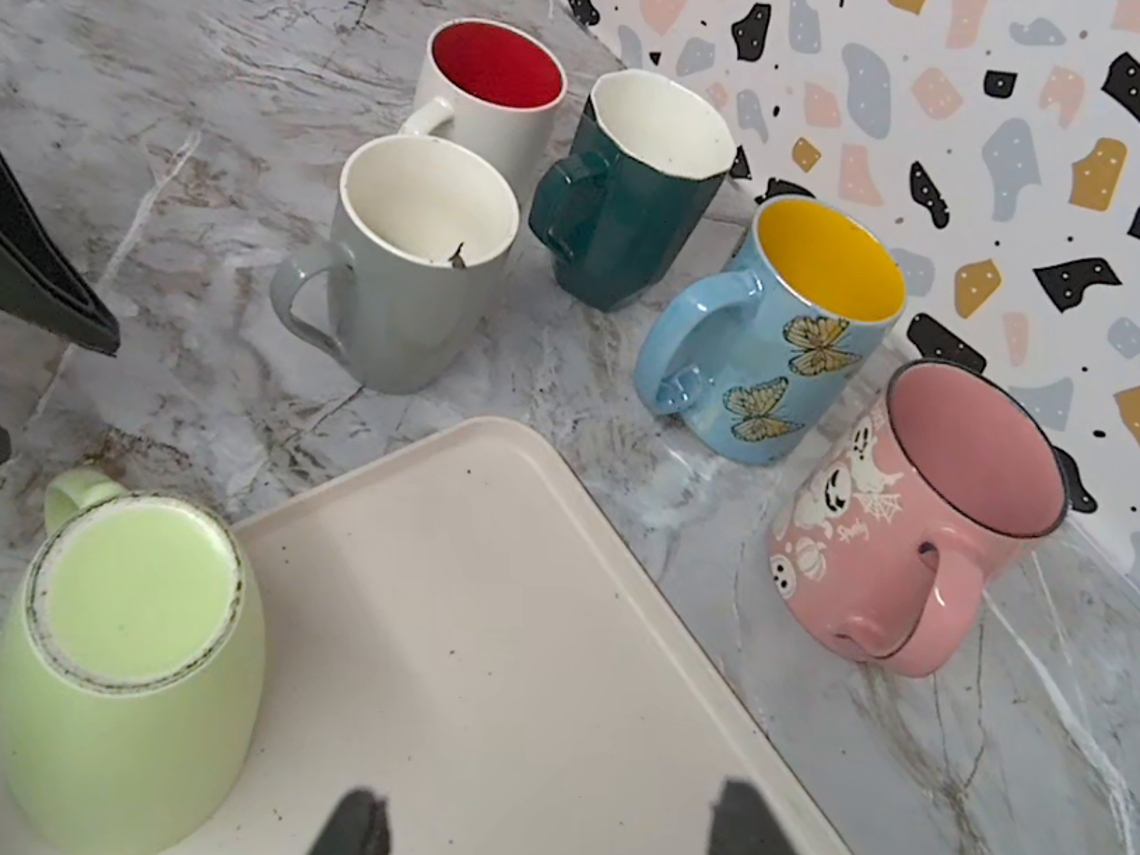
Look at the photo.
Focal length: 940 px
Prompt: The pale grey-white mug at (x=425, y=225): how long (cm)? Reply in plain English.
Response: Roughly 11.2 centimeters.

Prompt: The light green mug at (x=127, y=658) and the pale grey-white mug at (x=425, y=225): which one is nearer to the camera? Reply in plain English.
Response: the light green mug

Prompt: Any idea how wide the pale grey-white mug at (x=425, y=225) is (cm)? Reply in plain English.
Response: I'd estimate 7.8 centimeters.

